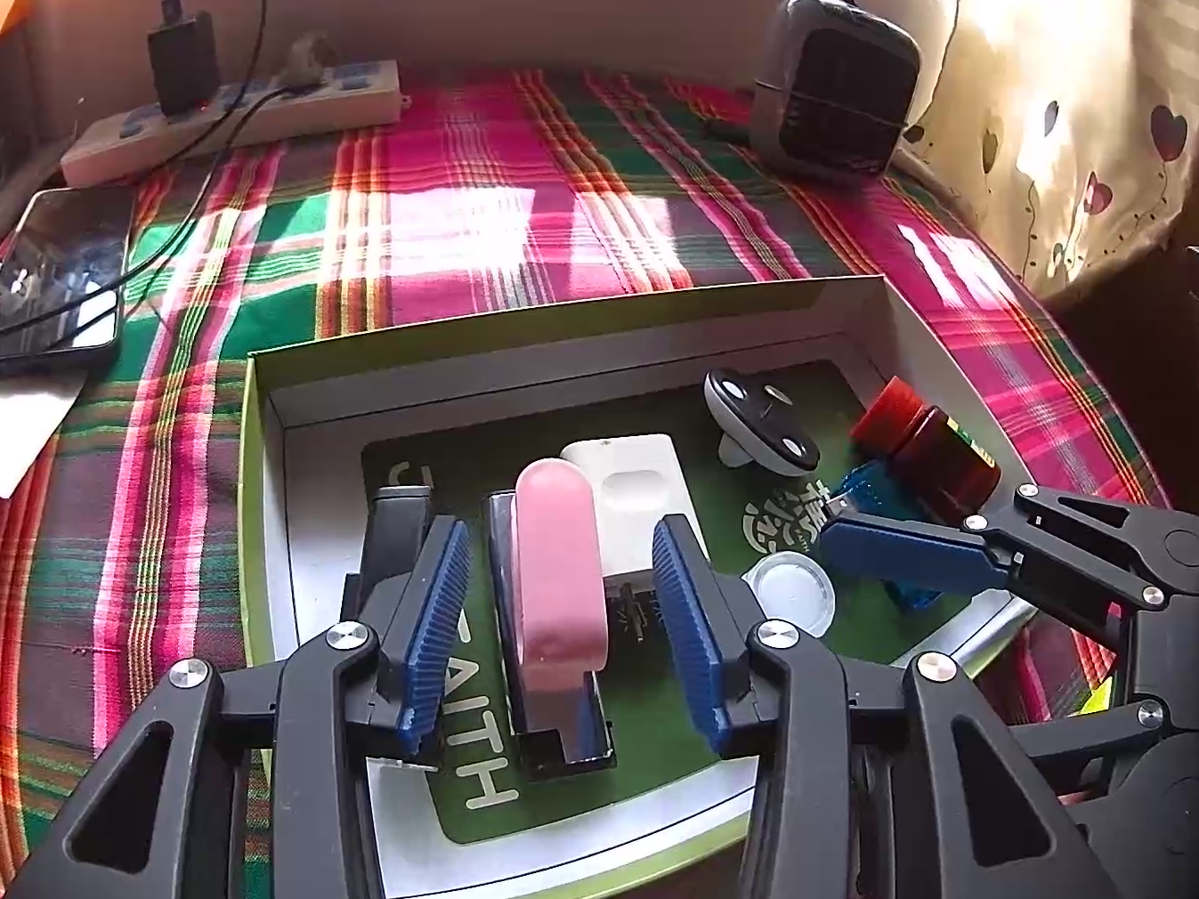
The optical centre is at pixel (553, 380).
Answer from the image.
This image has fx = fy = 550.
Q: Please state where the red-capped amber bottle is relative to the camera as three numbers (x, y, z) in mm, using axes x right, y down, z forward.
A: [131, 25, 155]
